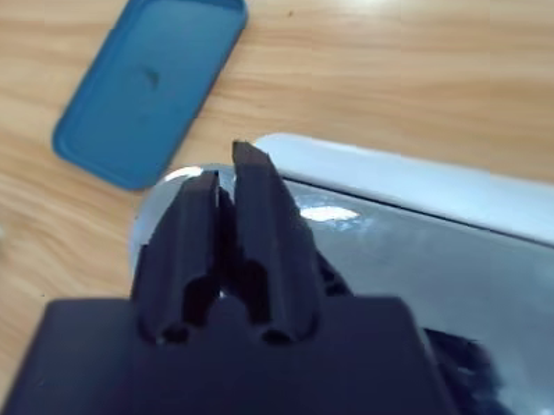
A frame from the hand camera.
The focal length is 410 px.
Depth estimate for the spot at pixel (266,67), please. Answer: about 381mm
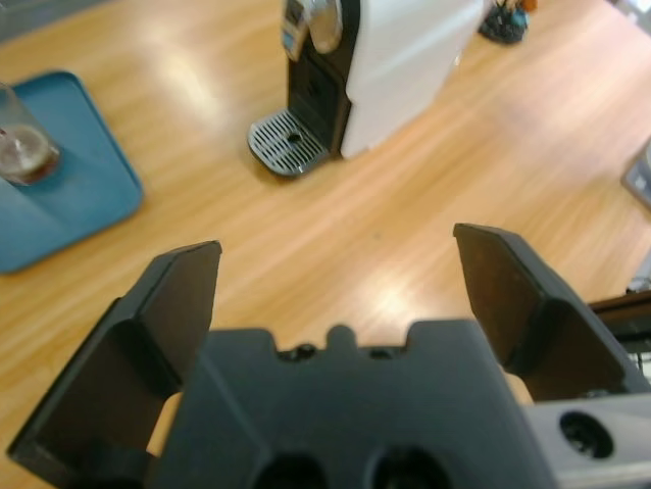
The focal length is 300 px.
Depth estimate for the spot at pixel (502,131), please. Answer: about 475mm
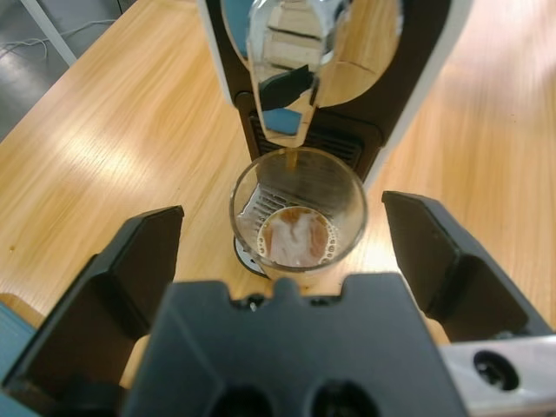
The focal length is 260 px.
Depth estimate for the spot at pixel (452,31), please. Answer: about 83mm
